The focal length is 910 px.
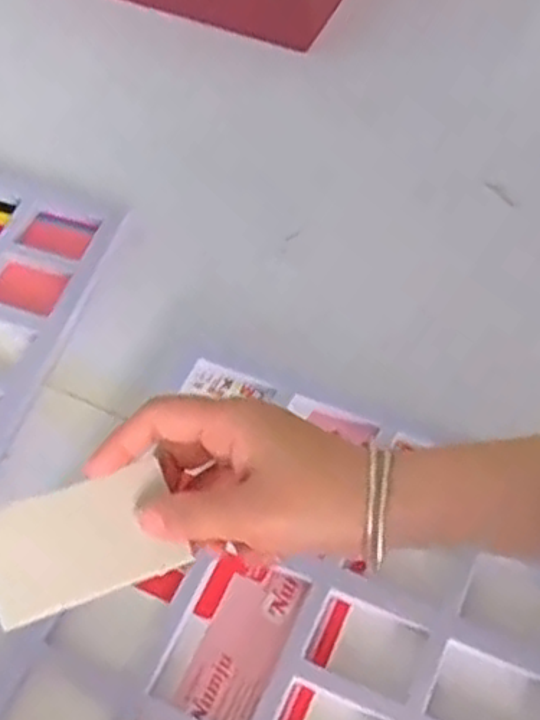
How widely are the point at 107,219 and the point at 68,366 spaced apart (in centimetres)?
11.5

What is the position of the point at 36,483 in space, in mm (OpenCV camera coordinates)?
(-146, 77, 564)

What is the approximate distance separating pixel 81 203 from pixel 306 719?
39.2cm

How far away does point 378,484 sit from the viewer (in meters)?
0.377

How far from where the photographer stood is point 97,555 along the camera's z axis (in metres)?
0.403

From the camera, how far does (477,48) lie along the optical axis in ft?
2.473

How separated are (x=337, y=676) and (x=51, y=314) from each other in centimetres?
30.3

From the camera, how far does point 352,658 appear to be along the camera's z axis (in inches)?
18.72

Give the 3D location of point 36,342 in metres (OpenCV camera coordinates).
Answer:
(-0.156, -0.012, 0.604)

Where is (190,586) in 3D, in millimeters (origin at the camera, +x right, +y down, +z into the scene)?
(-44, 126, 505)

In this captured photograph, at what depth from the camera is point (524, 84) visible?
0.718 meters

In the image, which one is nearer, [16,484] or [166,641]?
[166,641]

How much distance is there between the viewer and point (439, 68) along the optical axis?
28.87 inches

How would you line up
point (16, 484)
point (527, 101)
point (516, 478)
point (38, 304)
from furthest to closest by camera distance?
point (527, 101) > point (38, 304) > point (16, 484) > point (516, 478)

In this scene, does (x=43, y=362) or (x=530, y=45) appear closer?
(x=43, y=362)

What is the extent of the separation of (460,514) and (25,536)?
188mm

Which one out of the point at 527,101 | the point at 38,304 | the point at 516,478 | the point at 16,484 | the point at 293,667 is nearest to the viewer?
the point at 516,478

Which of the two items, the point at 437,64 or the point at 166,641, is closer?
the point at 166,641

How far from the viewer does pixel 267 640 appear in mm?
490

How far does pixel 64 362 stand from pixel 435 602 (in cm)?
28.2

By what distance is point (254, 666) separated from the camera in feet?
1.585

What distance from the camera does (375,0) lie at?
0.776 metres

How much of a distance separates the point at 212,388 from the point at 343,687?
19.9cm
